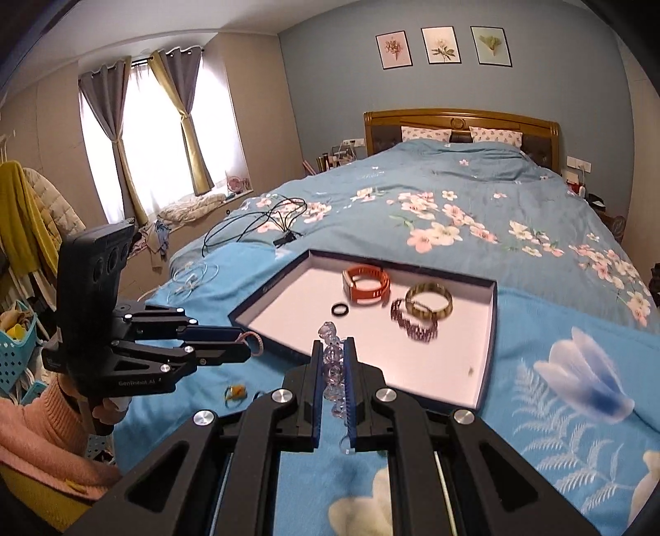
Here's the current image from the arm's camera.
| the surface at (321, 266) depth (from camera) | 42 cm |
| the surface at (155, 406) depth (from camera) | 23 cm |
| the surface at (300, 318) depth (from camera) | 33 cm |
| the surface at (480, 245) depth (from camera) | 52 cm |
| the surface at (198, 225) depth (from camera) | 200 cm |
